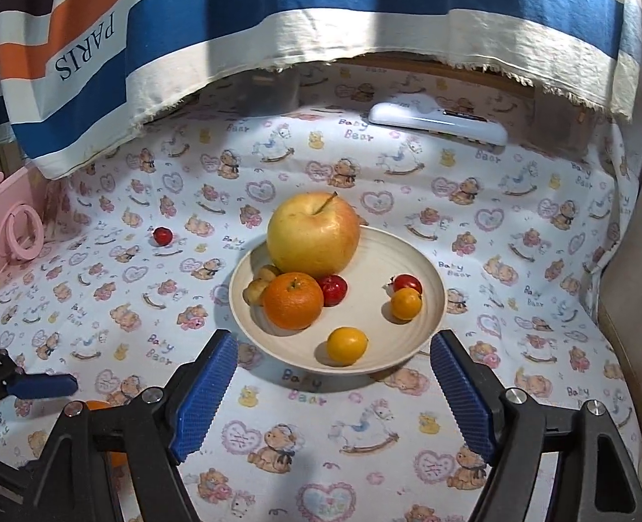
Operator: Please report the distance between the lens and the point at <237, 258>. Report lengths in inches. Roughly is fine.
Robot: 13 inches
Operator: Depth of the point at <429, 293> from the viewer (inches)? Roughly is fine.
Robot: 11 inches
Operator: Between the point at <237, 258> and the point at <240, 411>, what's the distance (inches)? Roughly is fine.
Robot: 7 inches
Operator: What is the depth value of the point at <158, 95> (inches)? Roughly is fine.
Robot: 8 inches
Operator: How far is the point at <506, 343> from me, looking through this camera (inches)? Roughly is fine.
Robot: 10 inches
